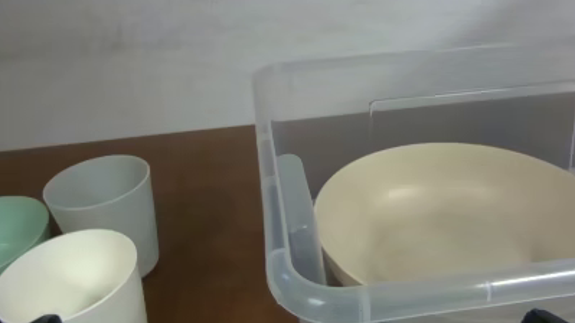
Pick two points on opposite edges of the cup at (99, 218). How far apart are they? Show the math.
True size ≈ 6.5 cm
Endpoints: (58, 223), (152, 213)
Size in the image = √((152 − 58)² + (223 − 213)²) = 95 px
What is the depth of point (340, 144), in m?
0.411
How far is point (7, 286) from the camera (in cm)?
25.5
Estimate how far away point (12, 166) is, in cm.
56.4
